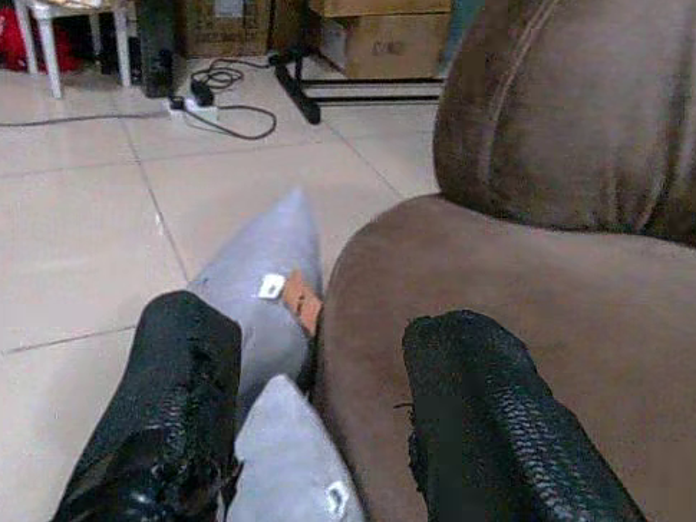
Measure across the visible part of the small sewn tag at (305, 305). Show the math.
True size ~ 4.6 cm
Edges: (287, 279), (316, 321)
Apparent size = sqrt((316 - 287)**2 + (321 - 279)**2) = 51 px
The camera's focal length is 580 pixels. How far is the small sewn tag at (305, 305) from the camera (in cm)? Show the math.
Depth = focal length * true size / apparent size = 580 * 4.6 / 51 = 52.3 cm
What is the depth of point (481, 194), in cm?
60.3
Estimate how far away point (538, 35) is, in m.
0.53
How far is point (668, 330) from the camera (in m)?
0.46
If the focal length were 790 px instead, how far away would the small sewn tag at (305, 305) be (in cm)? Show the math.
Depth = focal length * true size / apparent size = 790 * 4.6 / 51 = 71.3 cm
